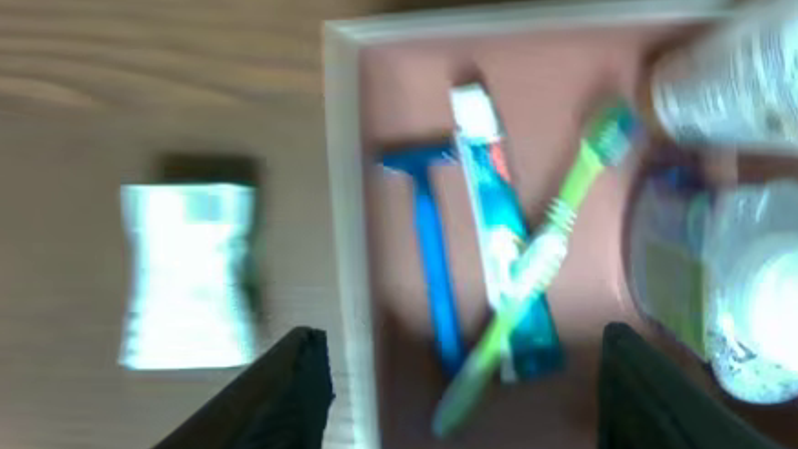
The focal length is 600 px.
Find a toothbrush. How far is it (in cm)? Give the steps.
Location: (610, 132)
Edges: (448, 434), (625, 105)
Apparent span = √((625 − 448)² + (434 − 105)²) = 374 px
Physical span ≈ 19.2 cm
Depth = focal length × physical span ÷ apparent span = 600 × 19.2 ÷ 374 = 30.8 cm
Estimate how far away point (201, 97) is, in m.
0.300
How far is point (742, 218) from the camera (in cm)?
20.3
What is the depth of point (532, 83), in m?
0.304
